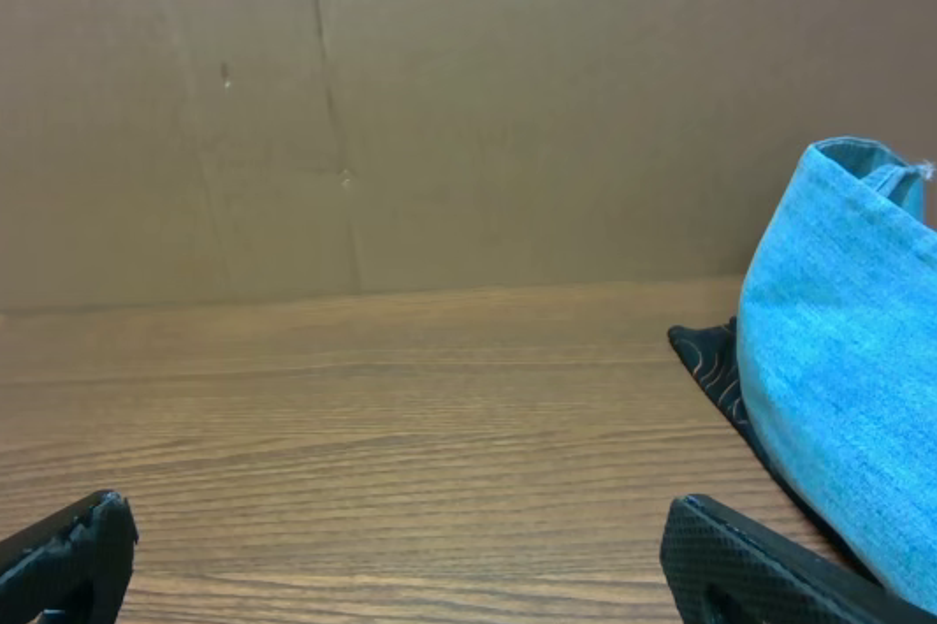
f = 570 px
**How far laterally do the gripper fingers have to travel to be aligned with the denim located at (849, 345) in cm? A rough figure will do. Use a full sentence.**
Seen from the wrist camera, the denim located at (849, 345) is offset from the fingertips by 26 cm to the right.

**If the hand keeps moving straight where it points, how far until the fingertips are level with the denim located at (849, 345) in cm? A rough figure will do. Use a full sentence.**
The forward distance from the fingertips along the gripper's pointing direction to the denim located at (849, 345) is 22 cm.

